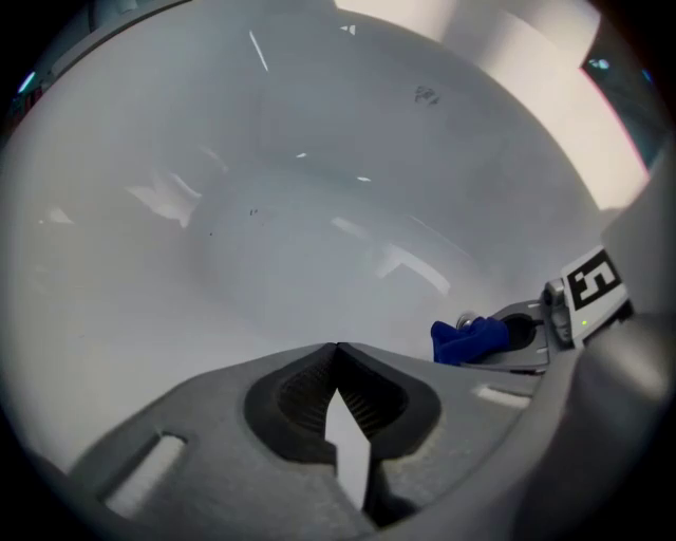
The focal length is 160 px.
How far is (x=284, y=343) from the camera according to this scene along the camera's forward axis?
243mm

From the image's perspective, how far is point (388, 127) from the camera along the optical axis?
23.0 cm

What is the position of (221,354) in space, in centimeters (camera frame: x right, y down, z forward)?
(-20.1, 14.5, 21.8)

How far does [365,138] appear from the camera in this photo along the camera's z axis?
25.8cm

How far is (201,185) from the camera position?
25.3 centimetres

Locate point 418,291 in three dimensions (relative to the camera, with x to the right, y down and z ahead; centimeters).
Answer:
(15.2, 4.0, 28.3)

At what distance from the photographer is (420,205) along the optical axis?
0.285 m

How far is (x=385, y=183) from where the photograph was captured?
28.8 centimetres

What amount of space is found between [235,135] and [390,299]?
46.8 centimetres

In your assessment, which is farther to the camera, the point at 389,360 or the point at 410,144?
the point at 410,144

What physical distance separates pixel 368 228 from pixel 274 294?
0.677 feet

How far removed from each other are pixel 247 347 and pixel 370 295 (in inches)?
8.94

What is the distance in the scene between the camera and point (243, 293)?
0.252 metres

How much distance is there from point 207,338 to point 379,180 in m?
0.438

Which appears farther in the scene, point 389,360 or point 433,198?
point 433,198

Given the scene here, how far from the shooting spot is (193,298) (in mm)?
229

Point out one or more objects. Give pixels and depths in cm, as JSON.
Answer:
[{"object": "tub floor", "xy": [264, 190], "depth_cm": 28.7}]
